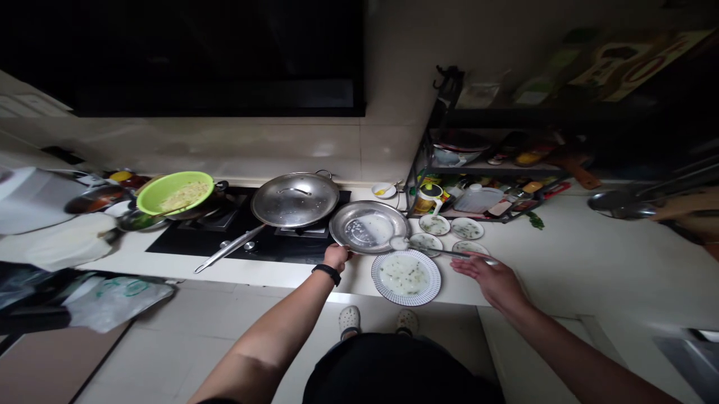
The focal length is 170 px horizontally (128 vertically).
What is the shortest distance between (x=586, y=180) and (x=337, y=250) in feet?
2.189

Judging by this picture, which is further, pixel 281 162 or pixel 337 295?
pixel 337 295

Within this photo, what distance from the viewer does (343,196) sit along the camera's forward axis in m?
0.855

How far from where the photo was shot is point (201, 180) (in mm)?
734

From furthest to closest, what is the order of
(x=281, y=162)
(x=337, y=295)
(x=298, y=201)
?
(x=337, y=295) → (x=281, y=162) → (x=298, y=201)

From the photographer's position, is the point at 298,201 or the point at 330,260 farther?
the point at 298,201

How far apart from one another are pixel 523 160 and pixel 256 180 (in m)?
1.176

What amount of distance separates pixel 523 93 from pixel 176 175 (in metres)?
1.132

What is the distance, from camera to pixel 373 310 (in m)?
1.164

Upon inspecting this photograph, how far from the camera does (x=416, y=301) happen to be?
488 millimetres

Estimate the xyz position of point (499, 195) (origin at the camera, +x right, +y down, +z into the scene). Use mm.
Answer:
(522, -32, 636)

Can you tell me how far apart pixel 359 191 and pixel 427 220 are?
13.82 inches

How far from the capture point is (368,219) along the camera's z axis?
0.737 meters

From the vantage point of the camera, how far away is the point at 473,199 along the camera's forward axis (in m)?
0.656

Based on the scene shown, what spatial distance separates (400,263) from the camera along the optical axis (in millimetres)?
574

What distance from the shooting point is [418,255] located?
575 millimetres

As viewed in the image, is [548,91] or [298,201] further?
[298,201]

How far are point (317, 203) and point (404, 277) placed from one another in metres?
0.429

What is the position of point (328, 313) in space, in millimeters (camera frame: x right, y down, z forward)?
(-204, 1035, 1219)

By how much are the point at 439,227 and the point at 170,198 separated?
1107mm

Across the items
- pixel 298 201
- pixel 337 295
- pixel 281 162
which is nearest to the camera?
pixel 298 201

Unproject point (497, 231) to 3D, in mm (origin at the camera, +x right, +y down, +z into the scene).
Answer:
(568, 155, 701)

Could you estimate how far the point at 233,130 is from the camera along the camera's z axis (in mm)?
930
